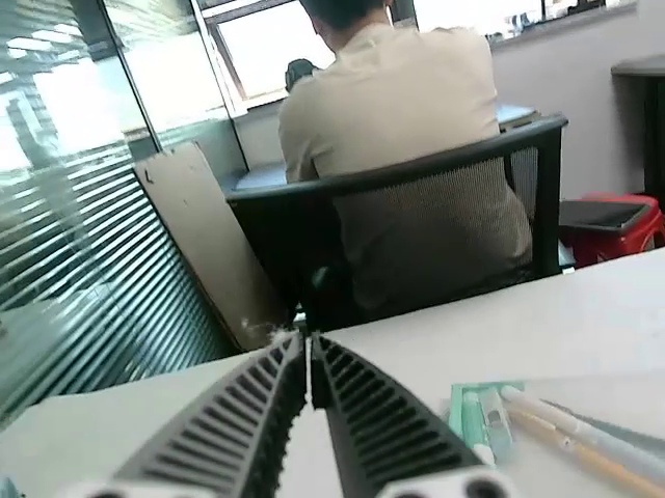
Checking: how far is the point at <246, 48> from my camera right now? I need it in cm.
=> 207.8cm
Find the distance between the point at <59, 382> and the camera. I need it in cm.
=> 73.1cm
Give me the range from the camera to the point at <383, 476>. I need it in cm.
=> 8.5cm
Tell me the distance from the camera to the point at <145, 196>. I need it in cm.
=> 105.1cm
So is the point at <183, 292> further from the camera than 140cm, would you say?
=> No
